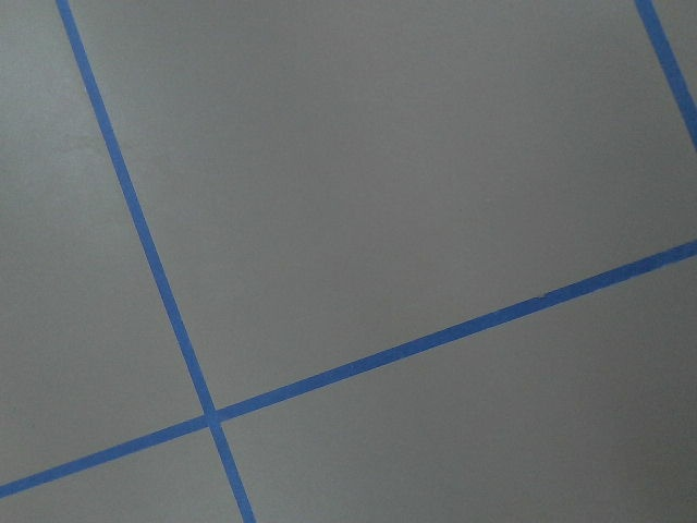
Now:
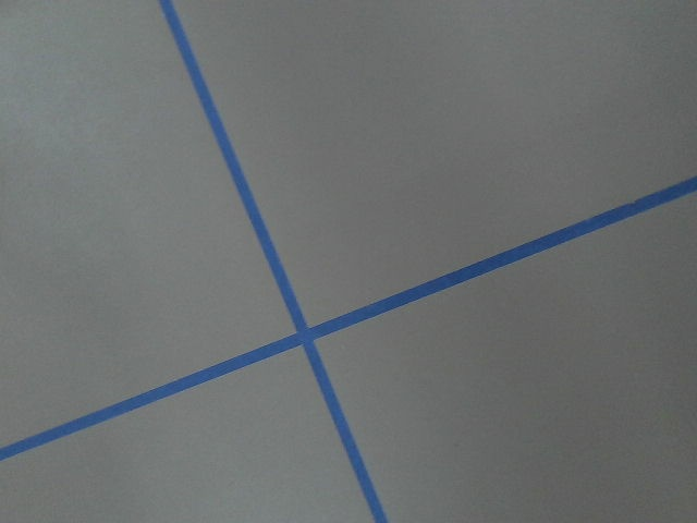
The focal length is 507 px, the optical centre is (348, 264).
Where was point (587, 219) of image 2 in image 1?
[494, 311]
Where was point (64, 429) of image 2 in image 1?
out of view
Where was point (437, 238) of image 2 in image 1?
[342, 324]
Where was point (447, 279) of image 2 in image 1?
[352, 367]
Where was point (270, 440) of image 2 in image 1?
[179, 520]
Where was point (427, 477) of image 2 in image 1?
out of view
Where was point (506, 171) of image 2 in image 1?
[412, 259]
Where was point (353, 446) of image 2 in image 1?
out of view
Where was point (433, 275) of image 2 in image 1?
[339, 362]
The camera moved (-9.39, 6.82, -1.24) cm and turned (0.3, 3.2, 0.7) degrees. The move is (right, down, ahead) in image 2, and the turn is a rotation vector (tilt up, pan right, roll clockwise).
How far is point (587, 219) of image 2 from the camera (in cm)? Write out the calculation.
Match in image 1: (494, 311)
Lens distortion: small
With the camera's turn undone = (494, 311) rotated by (-0.3, -3.2, -0.7) degrees = (464, 311)
Parallax in x = 464 - 587 = -123 px
Pixels from centre = 464 - 348 = 116 px
Depth = (focal length × move right - pixels from centre × move ahead) / parallax = (507 × (-9.39) - 116 × (-1.24)) / (-123) = (-4760.73 - (-143.84)) / (-123) = -4616.89 / (-123) = 37.5 cm
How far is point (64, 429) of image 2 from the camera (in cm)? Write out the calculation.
Match in image 1: out of view, so can't triangulate
Depth by eye ≈ 43.9 cm
